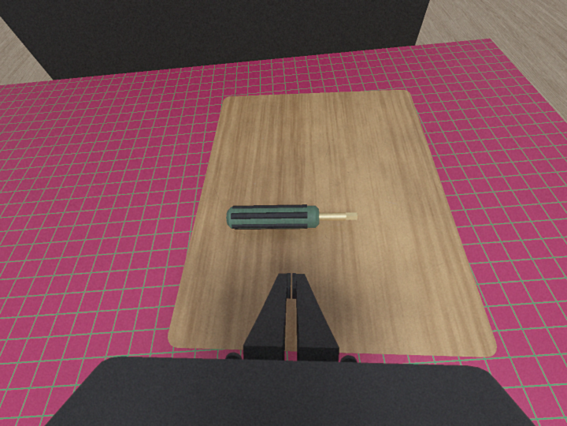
- The screwdriver seen at [280, 217] is how far from the camera? (Unit: m)
- 0.226 metres
- Q: distance between the screwdriver seen at [280, 217] and the spot at pixel [269, 203]? (Unit: m)
- 0.036 metres
- Between the spot at pixel [47, 91] and the spot at pixel [404, 184], how far is it? (Unit: m)
- 0.489 metres
- distance from the spot at pixel [9, 256] to the spot at pixel [75, 170]? (Unit: m)
- 0.104 metres
- What's the z-distance of the spot at pixel [404, 184] from the camera? (Unit: m)
- 0.258 metres
